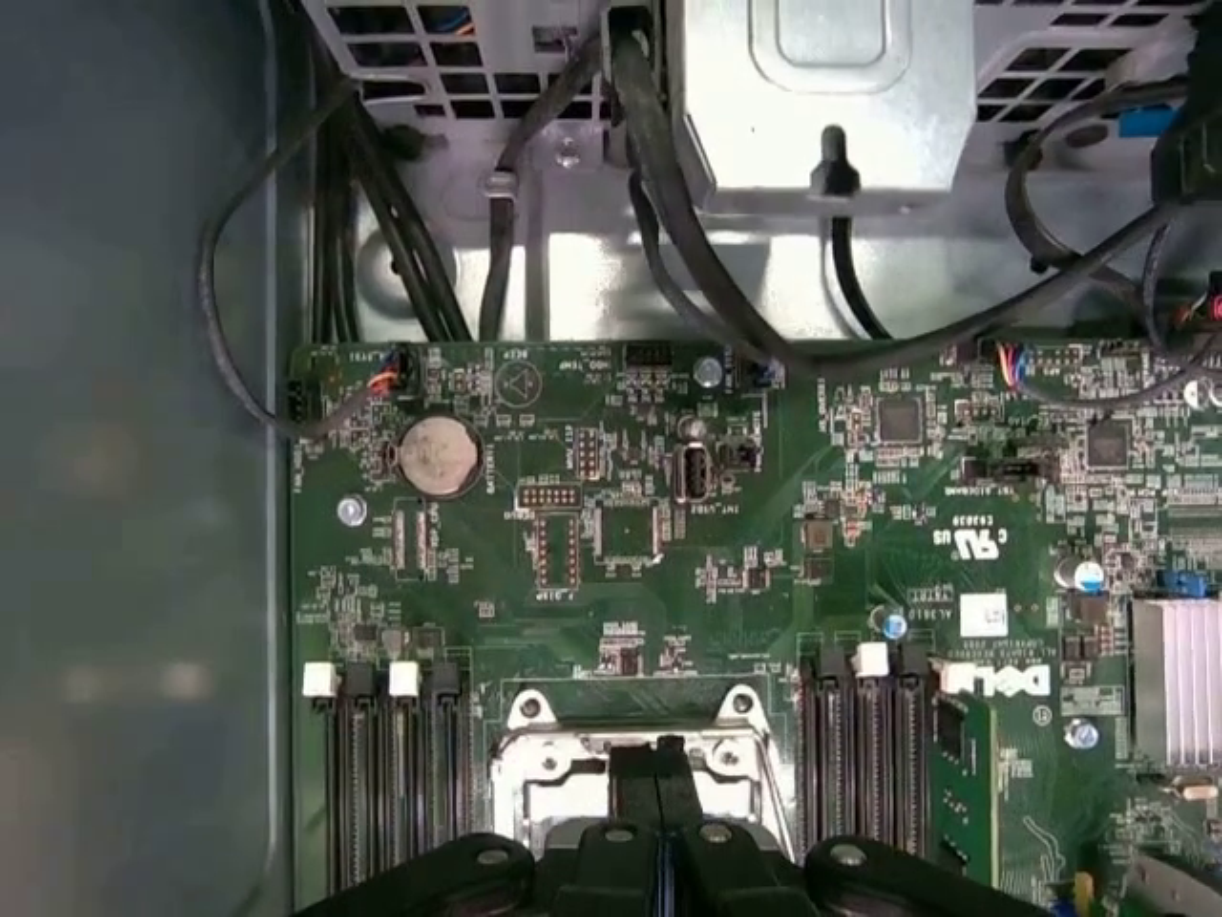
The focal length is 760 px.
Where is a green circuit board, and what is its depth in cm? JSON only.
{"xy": [631, 530], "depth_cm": 20.1}
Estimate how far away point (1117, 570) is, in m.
0.205
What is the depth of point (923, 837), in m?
0.196
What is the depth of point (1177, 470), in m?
0.206
